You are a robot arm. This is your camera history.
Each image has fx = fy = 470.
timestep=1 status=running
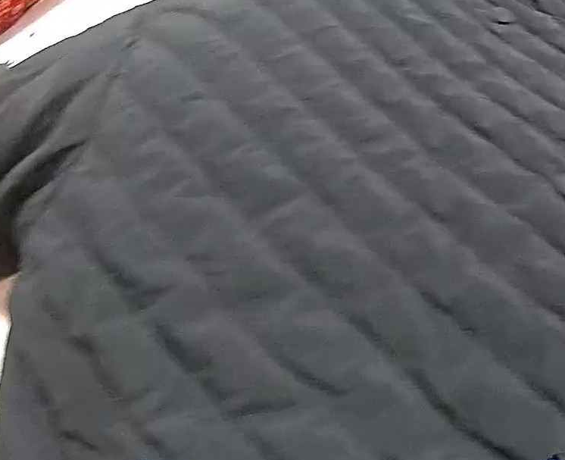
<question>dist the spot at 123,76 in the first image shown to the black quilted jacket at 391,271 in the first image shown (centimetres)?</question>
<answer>About 14.2 centimetres</answer>
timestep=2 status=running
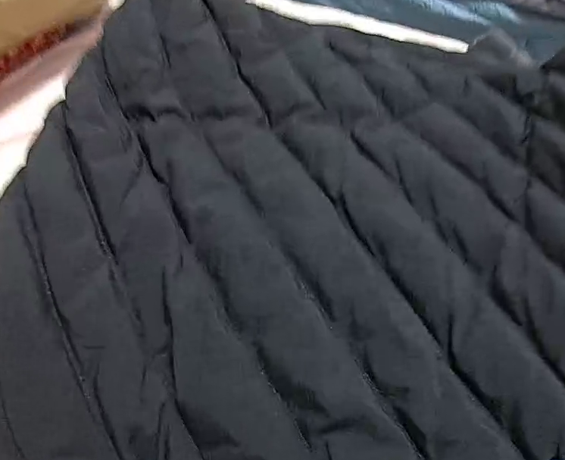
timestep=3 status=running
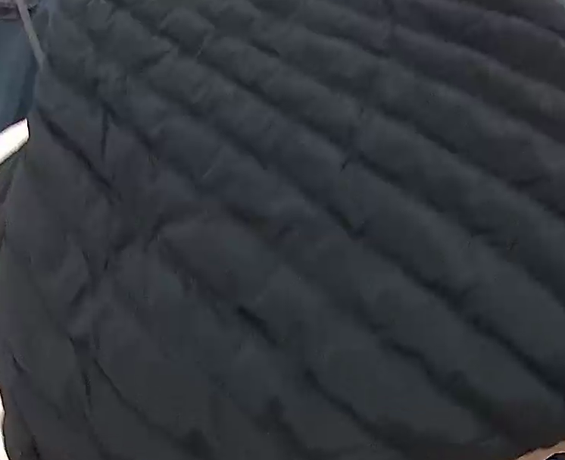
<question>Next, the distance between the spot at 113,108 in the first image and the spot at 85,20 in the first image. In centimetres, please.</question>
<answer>About 25.3 centimetres</answer>
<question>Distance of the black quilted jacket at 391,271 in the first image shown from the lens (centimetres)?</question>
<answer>About 14.1 centimetres</answer>
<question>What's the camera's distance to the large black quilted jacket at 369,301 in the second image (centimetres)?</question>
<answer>About 11.9 centimetres</answer>
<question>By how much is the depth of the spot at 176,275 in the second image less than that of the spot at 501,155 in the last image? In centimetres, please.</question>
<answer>2.1 centimetres</answer>
